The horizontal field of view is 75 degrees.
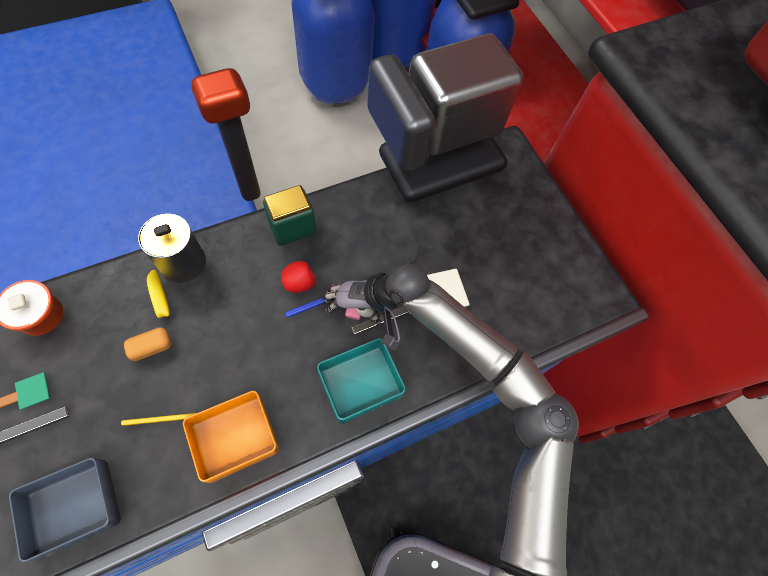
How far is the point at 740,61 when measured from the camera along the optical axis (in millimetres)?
900

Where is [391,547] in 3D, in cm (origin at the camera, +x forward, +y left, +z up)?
(144.8, -2.2, -75.3)

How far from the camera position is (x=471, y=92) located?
0.86m

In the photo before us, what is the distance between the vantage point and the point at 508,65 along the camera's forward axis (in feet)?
2.90

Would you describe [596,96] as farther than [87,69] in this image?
No

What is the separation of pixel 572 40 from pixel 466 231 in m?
2.21

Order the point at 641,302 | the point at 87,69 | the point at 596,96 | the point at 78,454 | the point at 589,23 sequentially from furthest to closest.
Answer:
the point at 589,23 > the point at 87,69 > the point at 641,302 > the point at 596,96 > the point at 78,454

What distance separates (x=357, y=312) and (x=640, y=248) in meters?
0.59

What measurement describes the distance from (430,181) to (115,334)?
2.271ft

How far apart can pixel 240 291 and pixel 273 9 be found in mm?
2255

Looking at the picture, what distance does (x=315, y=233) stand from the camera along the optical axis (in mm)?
1052

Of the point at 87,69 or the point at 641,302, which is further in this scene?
the point at 87,69

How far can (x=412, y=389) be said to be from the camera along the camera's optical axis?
934 mm

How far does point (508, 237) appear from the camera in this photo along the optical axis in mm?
1081

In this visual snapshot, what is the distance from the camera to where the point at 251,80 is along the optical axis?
2.45 metres

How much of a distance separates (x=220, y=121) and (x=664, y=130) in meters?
0.71

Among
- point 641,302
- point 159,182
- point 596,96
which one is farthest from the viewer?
point 159,182

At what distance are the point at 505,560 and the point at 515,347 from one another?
290 millimetres

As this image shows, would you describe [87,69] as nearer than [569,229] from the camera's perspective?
No

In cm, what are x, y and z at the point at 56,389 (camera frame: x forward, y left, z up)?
(89.0, 58.4, -18.1)

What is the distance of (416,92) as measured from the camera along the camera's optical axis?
0.86 metres

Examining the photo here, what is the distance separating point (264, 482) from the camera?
0.84 meters

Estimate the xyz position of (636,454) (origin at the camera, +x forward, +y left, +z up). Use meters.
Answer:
(1.835, -0.928, -0.612)
